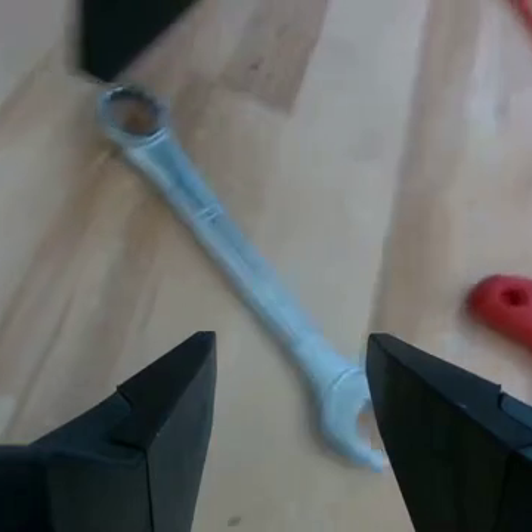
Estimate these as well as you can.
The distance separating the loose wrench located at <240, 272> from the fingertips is 4.9 centimetres.
